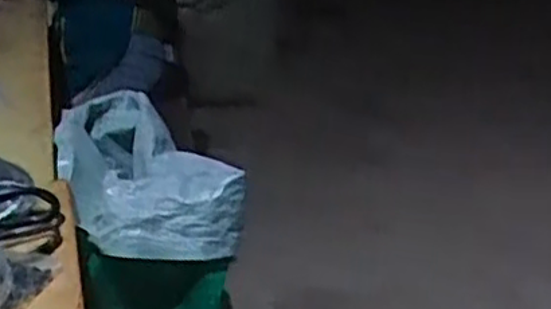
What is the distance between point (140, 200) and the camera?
0.721 m

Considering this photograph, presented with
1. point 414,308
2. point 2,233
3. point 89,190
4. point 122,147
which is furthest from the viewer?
point 414,308

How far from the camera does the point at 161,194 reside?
2.354ft

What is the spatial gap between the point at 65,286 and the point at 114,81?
1.478 meters

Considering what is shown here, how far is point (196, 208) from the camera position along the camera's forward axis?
712 mm

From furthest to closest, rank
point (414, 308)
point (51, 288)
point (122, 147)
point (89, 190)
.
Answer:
point (414, 308)
point (122, 147)
point (89, 190)
point (51, 288)

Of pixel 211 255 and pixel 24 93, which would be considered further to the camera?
pixel 24 93

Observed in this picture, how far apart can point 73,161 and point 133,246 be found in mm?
183

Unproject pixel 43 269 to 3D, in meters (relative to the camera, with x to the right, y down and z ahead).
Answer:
(-0.184, 0.091, 0.624)

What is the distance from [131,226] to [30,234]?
0.088 meters

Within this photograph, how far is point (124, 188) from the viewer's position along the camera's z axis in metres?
0.753

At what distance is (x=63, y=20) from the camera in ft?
6.494

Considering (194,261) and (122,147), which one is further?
(122,147)

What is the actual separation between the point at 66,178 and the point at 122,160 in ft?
0.714

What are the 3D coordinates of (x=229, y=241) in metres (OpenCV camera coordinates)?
(-0.043, 0.080, 0.735)

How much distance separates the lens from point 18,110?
3.540 ft

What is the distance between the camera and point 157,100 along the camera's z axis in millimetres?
2214

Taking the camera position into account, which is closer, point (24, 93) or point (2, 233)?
point (2, 233)

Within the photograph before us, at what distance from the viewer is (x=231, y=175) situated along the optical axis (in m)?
0.722

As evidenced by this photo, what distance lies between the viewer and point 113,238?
714 millimetres

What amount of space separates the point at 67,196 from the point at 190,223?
14.7 centimetres

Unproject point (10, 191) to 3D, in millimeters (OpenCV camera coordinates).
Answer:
(-241, 34, 715)

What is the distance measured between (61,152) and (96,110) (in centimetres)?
23.8
